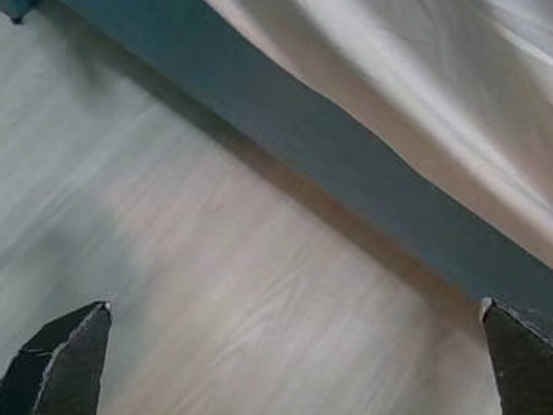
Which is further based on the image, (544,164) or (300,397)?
(300,397)

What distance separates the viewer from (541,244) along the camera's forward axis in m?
0.38

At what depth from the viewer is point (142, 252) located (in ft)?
2.20

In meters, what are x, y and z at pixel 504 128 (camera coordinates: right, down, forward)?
(0.116, -0.040, 0.334)

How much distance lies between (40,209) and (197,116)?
20.8 centimetres

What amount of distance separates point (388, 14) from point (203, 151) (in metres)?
0.41

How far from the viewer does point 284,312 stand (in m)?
0.65

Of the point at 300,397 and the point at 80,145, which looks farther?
the point at 80,145

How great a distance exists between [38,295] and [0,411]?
621 mm

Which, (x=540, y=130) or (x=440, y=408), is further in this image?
(x=440, y=408)

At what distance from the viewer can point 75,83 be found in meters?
0.73

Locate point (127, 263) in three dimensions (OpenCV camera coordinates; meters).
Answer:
(-0.161, 0.060, 0.665)

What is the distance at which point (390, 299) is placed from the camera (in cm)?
65.8

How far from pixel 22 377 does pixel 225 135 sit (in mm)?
648

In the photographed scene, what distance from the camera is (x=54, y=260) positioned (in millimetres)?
664

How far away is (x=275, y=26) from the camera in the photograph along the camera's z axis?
0.38m

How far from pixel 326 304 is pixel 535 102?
379mm

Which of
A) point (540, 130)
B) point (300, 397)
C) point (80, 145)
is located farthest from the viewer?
point (80, 145)

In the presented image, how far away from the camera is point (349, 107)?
15.68 inches

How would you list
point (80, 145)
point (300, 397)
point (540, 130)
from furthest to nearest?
point (80, 145)
point (300, 397)
point (540, 130)

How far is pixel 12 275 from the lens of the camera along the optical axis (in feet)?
2.15

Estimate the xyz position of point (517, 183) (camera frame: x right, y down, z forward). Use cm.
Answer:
(12.9, -1.3, 35.2)

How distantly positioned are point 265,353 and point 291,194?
177mm
